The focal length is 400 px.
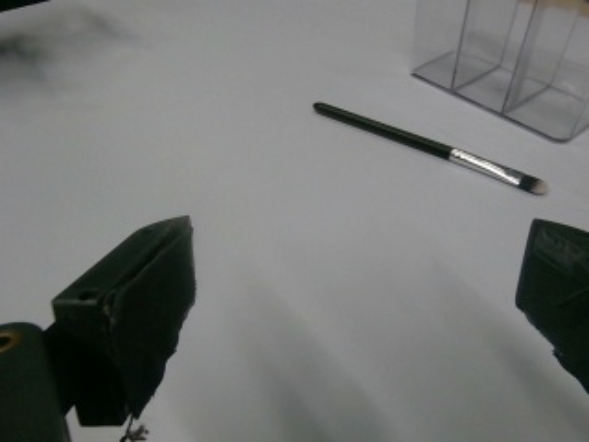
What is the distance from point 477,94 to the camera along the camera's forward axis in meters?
0.26

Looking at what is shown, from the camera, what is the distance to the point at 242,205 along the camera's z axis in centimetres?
22.3

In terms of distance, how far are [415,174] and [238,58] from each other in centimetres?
20.8

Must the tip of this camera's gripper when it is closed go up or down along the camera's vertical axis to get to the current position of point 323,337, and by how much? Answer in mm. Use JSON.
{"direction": "down", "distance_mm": 41}

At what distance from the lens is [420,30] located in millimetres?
277

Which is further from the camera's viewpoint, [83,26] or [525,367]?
[83,26]

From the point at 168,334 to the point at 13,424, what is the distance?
34 millimetres

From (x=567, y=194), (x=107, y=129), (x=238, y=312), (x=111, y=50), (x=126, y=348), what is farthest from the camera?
(x=111, y=50)

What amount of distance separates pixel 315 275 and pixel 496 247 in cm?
8.6

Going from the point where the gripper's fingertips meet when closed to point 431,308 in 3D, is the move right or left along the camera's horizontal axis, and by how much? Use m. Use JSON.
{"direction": "right", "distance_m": 0.043}

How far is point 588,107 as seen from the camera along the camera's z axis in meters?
0.21

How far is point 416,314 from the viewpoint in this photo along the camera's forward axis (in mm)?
165

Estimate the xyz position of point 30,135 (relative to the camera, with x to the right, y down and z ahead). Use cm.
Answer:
(-18.8, -6.1, 29.5)

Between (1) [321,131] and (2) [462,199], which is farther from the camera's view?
(1) [321,131]

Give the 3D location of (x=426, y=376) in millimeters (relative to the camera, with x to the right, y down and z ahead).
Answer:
(49, 58, 146)

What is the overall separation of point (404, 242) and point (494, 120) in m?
0.12

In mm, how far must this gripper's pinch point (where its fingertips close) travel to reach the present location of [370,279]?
74

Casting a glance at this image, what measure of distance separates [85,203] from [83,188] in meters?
0.01

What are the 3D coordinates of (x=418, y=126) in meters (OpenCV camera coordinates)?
(0.082, -0.062, 0.258)

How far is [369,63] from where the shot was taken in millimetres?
324

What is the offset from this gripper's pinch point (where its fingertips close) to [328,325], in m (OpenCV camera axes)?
(-0.001, 0.037, 0.055)

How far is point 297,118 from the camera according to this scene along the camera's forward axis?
277mm

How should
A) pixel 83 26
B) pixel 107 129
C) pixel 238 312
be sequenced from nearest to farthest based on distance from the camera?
pixel 238 312 < pixel 107 129 < pixel 83 26

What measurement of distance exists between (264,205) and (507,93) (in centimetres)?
16.8

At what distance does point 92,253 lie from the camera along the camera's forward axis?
0.688ft

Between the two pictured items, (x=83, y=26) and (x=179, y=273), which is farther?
(x=83, y=26)

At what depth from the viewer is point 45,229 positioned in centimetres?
22.6
